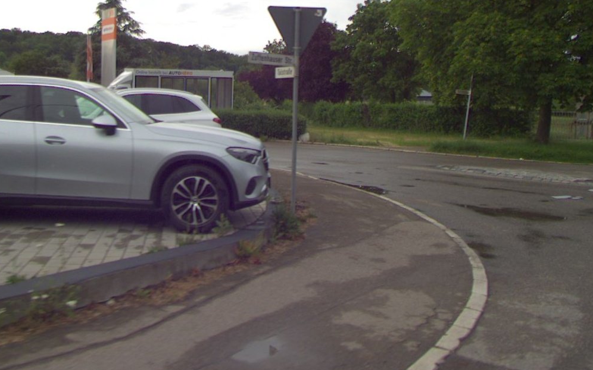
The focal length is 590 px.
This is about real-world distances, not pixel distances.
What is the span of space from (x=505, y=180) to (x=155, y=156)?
10185mm

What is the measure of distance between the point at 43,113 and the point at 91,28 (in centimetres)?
6030

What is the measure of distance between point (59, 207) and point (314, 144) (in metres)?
16.5

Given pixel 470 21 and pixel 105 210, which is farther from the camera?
pixel 470 21

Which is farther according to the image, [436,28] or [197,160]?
[436,28]

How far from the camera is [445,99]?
40.4 m

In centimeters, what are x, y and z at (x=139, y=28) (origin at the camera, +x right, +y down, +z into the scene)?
(-1703, -1632, 6156)

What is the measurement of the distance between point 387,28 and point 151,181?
46344mm

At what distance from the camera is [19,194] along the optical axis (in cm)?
604

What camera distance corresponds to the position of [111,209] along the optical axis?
23.8ft

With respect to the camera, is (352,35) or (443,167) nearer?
(443,167)

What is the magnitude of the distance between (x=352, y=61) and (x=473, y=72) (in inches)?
1148

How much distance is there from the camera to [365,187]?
39.9ft

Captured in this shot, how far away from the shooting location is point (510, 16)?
22.9 metres

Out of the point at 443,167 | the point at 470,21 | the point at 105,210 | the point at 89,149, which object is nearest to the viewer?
the point at 89,149

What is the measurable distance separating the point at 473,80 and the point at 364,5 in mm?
31567

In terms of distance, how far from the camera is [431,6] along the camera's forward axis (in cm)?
2634

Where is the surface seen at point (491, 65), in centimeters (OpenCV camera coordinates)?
(695, -423, 2264)

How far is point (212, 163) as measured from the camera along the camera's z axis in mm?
6654

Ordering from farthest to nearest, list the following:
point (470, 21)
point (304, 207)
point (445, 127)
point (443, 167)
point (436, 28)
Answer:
point (445, 127)
point (436, 28)
point (470, 21)
point (443, 167)
point (304, 207)

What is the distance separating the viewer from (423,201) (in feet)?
35.0

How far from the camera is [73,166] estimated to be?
6057 millimetres

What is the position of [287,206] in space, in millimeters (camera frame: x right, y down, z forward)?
(-151, 281, 8224)
